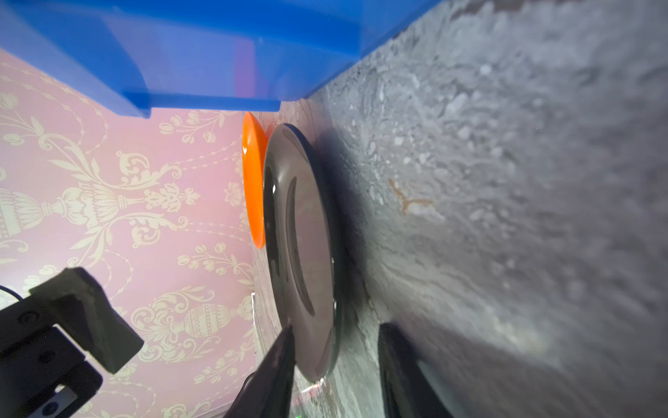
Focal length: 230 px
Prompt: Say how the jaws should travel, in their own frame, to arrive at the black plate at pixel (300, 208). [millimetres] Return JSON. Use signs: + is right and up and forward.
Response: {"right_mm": -24, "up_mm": 15, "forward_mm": 79}

